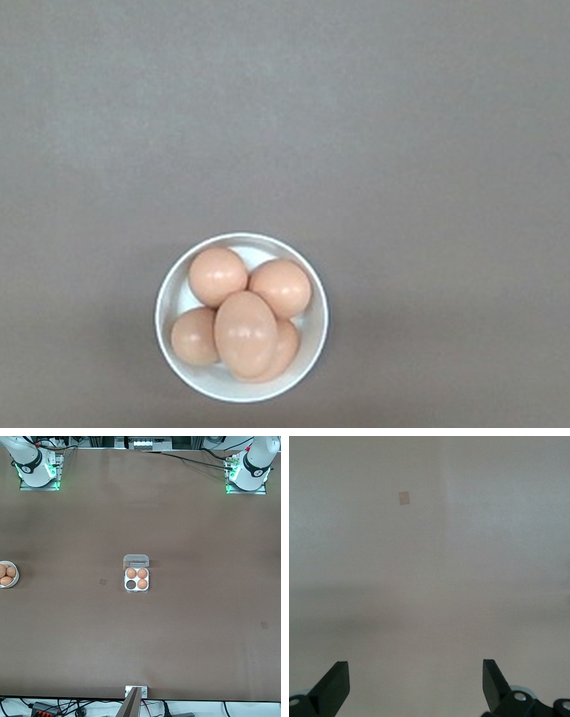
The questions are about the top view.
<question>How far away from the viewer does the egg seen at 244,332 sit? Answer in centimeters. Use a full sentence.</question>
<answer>From the lens, the egg seen at 244,332 is about 47.0 cm away.</answer>
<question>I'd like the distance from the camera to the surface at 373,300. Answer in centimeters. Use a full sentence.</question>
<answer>The distance between the lens and the surface at 373,300 is 54.6 cm.</answer>
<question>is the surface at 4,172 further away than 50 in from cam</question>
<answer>no</answer>
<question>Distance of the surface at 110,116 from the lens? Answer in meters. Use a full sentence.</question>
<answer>The surface at 110,116 has a depth from the camera of 0.525 m.</answer>
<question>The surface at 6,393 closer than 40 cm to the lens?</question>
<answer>no</answer>
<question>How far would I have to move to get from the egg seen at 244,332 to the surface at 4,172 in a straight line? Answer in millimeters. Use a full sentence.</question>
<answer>As the crow flies, the egg seen at 244,332 to the surface at 4,172 is 216 mm.</answer>
